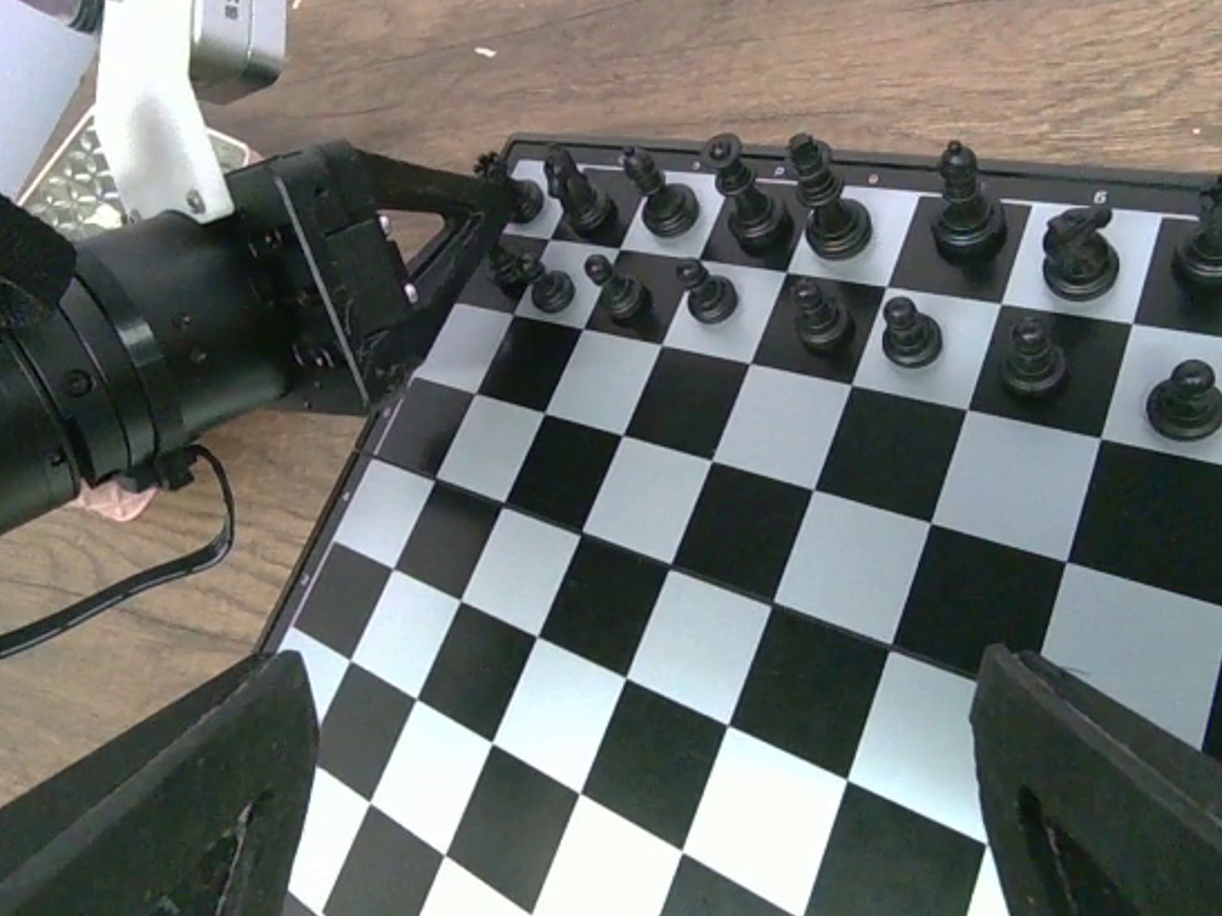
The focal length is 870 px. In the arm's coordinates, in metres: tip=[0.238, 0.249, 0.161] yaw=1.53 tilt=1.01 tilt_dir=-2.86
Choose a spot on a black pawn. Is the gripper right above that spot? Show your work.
Black pawn: pixel (1185, 403)
Spot straight below the gripper: (895, 789)
Offset right in the image: about 0.076 m
Offset up in the image: about 0.076 m
Image right, in the arm's axes = (cos(yaw), sin(yaw)) = (cos(1.53), sin(1.53)) = (0.041, 0.999)
Image up, in the arm's axes = (-sin(yaw), cos(yaw)) = (-0.999, 0.041)
Move = offset right * image right + offset up * image up = 0.076 * (0.041, 0.999) + 0.076 * (-0.999, 0.041) = (-0.073, 0.079) m
Target = tip + move = (0.238, 0.249) + (-0.073, 0.079) = (0.165, 0.328) m
Length of the move = sqrt((-0.073)^2 + 0.079^2) = 0.108 m
Lined up (within 0.02 m)? 0.108 >= 0.02, so no
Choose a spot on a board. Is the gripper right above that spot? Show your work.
Board: pixel (648, 599)
Spot straight below the gripper: (895, 789)
Offset right in the image: about -0.061 m
Offset up in the image: about 0.050 m
Image right, in the arm's axes = (cos(yaw), sin(yaw)) = (cos(1.53), sin(1.53)) = (0.041, 0.999)
Image up, in the arm's axes = (-sin(yaw), cos(yaw)) = (-0.999, 0.041)
Move = offset right * image right + offset up * image up = -0.061 * (0.041, 0.999) + 0.050 * (-0.999, 0.041) = (-0.052, -0.059) m
Target = tip + move = (0.238, 0.249) + (-0.052, -0.059) = (0.186, 0.190) m
Length of the move = sqrt((-0.052)^2 + (-0.059)^2) = 0.079 m
Lined up (within 0.02 m)? 0.079 >= 0.02, so no
